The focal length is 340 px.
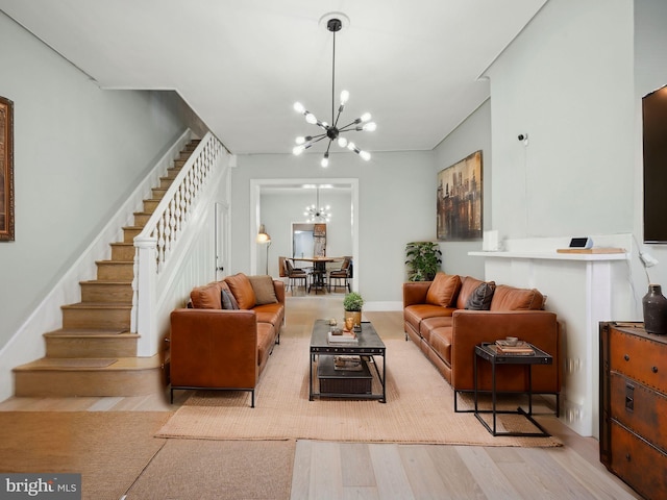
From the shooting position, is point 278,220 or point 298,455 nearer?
point 298,455

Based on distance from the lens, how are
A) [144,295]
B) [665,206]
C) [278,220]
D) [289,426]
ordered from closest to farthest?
[665,206], [289,426], [144,295], [278,220]

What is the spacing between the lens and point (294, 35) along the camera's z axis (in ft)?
10.5

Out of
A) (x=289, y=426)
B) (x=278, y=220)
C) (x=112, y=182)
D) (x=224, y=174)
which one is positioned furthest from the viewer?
(x=278, y=220)

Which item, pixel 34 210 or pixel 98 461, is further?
pixel 34 210

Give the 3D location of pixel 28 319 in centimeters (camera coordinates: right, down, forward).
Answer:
(-284, 65, 315)

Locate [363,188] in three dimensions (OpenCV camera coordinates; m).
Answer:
(0.61, -1.28, 6.99)

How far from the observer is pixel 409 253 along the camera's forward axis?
6.81 meters

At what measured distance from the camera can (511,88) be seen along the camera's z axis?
3445 millimetres

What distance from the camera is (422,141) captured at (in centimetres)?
639

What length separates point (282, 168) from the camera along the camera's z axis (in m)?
7.02

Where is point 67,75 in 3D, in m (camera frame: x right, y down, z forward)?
(-2.90, -1.90, 3.68)

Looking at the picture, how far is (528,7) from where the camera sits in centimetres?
284

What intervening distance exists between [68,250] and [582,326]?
16.1ft

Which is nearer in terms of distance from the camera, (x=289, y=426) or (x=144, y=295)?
(x=289, y=426)

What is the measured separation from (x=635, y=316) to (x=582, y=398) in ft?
2.28

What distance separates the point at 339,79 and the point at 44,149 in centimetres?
321

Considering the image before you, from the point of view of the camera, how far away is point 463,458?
2096mm

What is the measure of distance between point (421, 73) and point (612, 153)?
234 cm

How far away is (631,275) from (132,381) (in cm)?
383

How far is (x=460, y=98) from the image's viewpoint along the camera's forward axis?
15.1ft

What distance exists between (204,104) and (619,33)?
4.51m

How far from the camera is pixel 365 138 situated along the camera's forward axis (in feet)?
20.2
